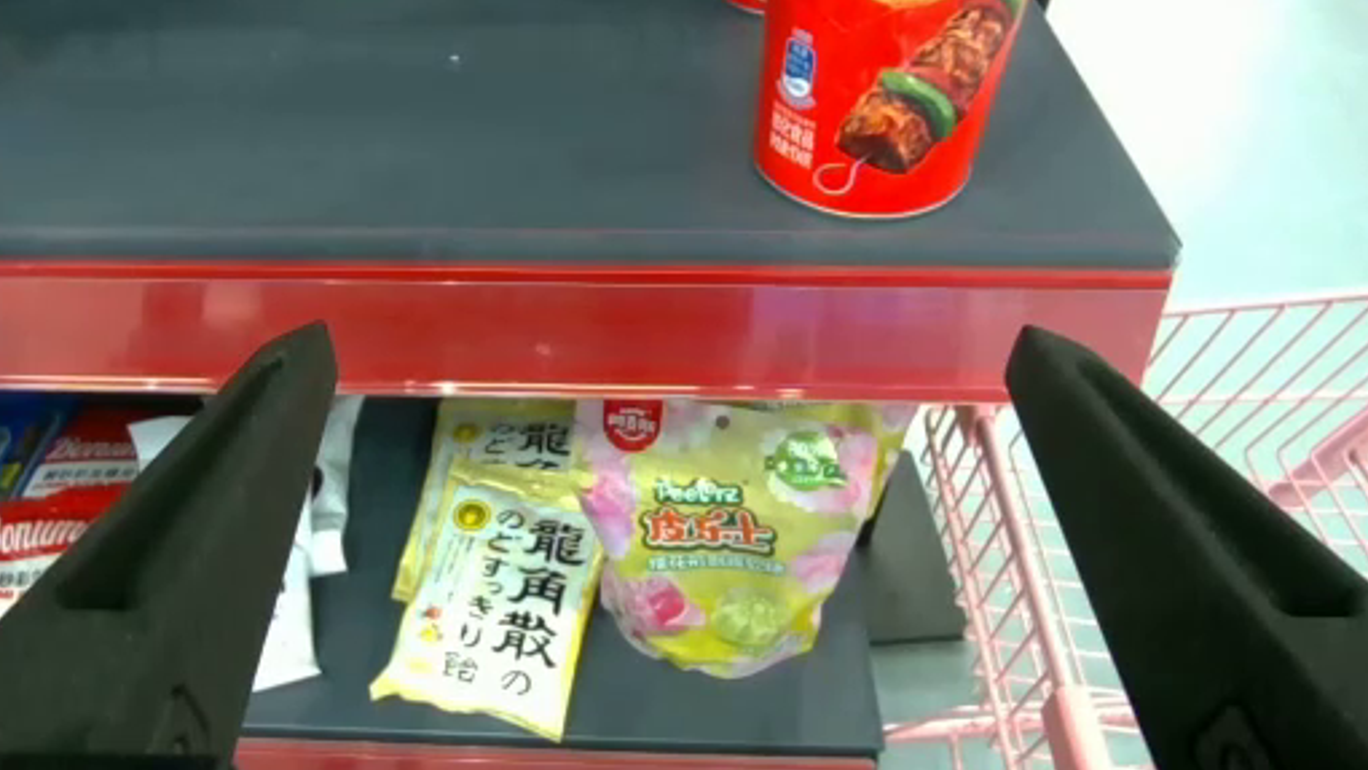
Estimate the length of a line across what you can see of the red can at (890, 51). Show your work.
True span ≈ 6.0 cm
Endpoints: (767, 37), (1004, 64)
Span in pixels = √((1004 - 767)² + (64 - 37)²) = 239 px
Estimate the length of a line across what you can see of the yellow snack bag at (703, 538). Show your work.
True span ≈ 14.8 cm
Endpoints: (593, 524), (846, 557)
Span in pixels = √((846 - 593)² + (557 - 524)²) = 255 px
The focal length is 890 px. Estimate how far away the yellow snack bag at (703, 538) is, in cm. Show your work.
Distance = focal length · true span / span in pixels = 890 · 14.8 / 255 = 51.7 cm
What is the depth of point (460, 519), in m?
0.646
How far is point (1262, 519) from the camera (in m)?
0.087
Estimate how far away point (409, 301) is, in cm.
25.3
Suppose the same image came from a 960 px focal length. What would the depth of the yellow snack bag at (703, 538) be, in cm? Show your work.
Distance = focal length · true span / span in pixels = 960 · 14.8 / 255 = 55.7 cm
